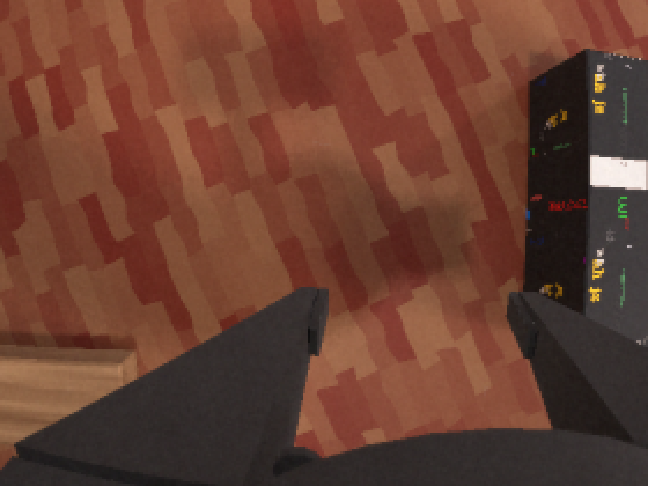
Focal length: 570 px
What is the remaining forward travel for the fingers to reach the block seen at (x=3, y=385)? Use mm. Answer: 17 millimetres
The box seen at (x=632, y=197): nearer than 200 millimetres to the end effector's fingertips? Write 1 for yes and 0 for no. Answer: 1
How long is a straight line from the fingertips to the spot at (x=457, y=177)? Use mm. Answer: 100 millimetres
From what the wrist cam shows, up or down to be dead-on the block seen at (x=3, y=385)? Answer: down
